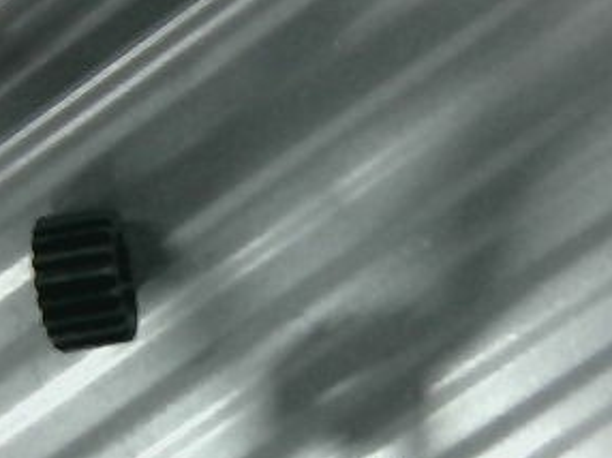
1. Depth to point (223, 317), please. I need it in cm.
16.9 cm
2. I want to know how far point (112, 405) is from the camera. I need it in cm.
17.2 cm
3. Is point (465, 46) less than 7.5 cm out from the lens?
no
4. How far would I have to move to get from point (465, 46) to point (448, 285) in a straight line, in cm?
4.0 cm
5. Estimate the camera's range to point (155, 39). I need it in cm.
15.9 cm
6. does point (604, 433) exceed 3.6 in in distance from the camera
yes
